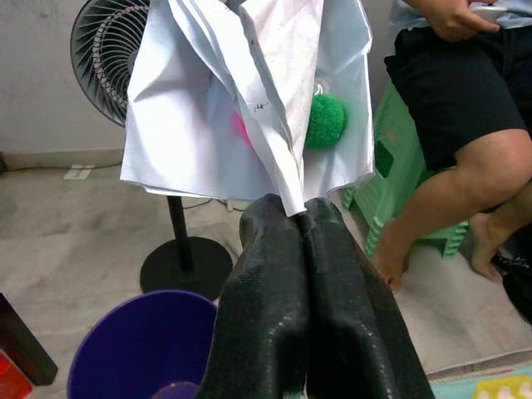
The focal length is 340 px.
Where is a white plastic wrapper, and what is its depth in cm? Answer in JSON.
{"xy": [208, 162], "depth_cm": 12.6}
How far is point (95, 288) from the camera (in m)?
1.001
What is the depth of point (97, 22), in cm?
57.6
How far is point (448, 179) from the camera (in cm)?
75.7
